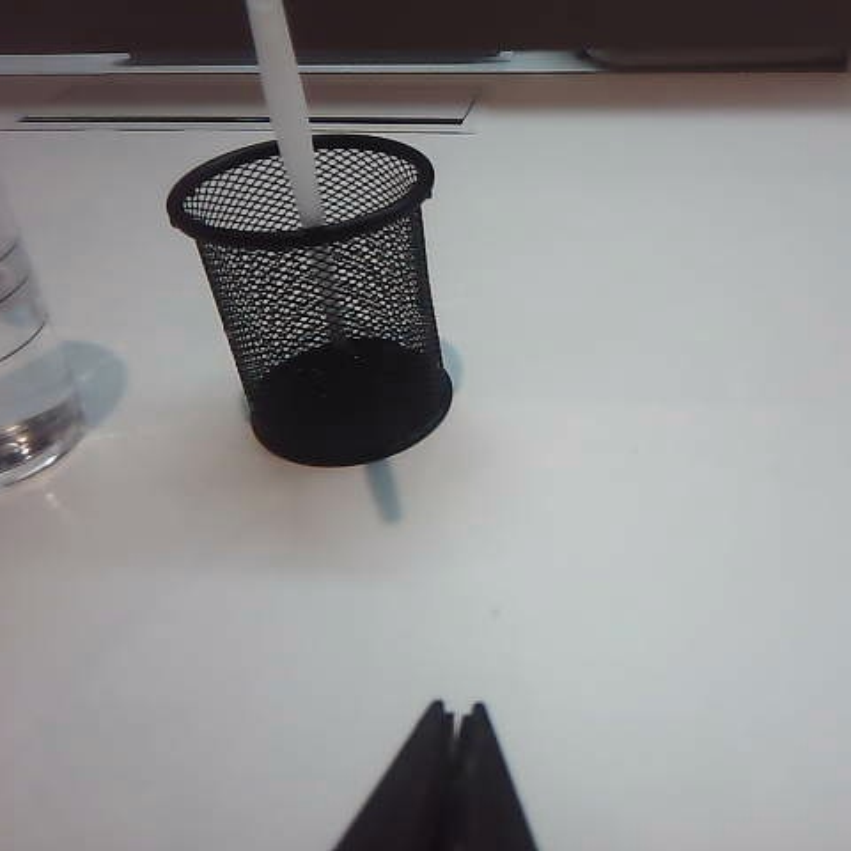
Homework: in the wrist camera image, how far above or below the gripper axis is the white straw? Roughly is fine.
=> 4 centimetres up
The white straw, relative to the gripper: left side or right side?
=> left
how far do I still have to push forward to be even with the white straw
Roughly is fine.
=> approx. 21 centimetres
